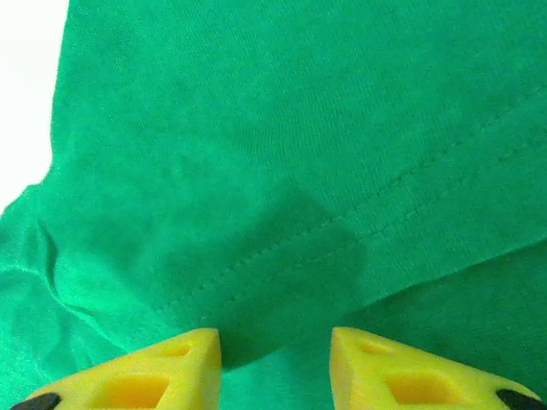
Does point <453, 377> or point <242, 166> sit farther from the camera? point <242, 166>
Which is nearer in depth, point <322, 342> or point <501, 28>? point <501, 28>
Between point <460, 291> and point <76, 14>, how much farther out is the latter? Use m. 0.028
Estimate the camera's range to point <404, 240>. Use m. 0.086
